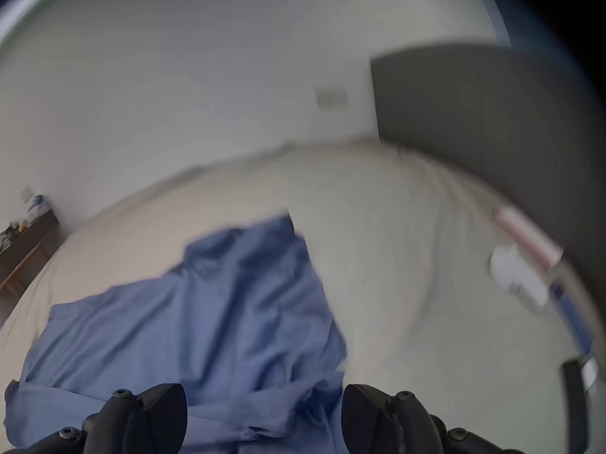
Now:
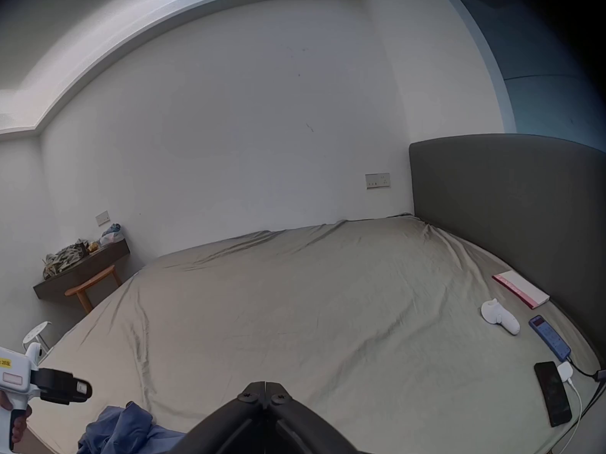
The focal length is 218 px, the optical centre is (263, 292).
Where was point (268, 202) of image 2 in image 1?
[195, 132]
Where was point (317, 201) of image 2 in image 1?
[255, 123]
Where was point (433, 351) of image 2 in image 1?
[423, 337]
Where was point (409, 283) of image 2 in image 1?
[375, 212]
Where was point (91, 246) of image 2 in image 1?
[21, 226]
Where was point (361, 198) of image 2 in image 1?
[310, 117]
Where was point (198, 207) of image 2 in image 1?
[117, 153]
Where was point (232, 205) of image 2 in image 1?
[154, 142]
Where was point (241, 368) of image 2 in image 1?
[113, 373]
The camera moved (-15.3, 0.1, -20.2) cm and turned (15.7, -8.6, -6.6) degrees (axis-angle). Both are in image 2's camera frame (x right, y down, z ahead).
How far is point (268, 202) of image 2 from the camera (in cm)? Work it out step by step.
Match in image 1: (195, 132)
Lens distortion: too large to triangulate
Depth by eye ≈ 137.8 cm
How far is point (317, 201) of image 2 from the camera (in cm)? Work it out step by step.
Match in image 1: (255, 123)
Lens distortion: too large to triangulate
Depth by eye ≈ 133.1 cm
